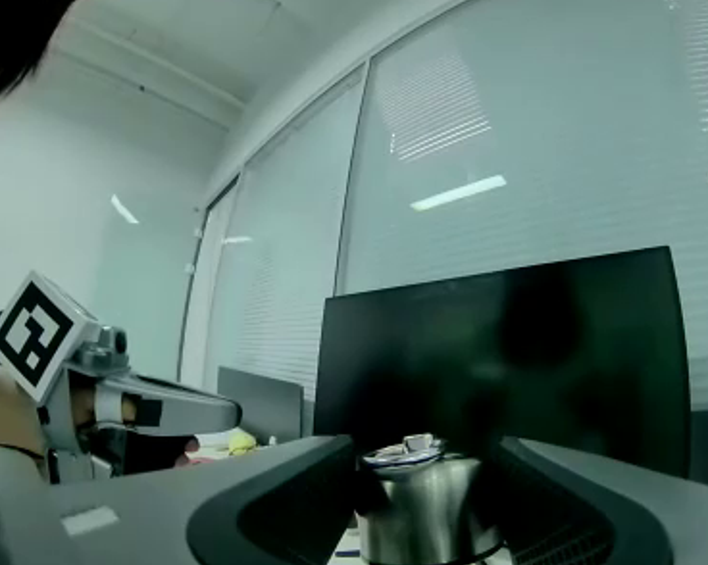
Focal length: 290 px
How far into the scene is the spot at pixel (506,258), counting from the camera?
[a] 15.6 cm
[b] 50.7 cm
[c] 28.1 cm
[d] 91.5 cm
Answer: b
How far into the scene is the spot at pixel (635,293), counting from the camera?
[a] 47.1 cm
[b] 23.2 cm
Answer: b
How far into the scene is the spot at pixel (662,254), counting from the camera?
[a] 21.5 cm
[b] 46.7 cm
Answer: a
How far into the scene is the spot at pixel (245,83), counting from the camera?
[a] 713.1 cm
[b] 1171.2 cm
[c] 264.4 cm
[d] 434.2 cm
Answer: c
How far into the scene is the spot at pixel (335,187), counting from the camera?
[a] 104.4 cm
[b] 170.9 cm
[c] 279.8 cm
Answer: a
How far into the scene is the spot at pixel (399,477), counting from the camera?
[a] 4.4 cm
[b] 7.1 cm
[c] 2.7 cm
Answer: b
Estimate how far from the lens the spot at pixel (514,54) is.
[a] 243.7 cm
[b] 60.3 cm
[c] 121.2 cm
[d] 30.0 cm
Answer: b
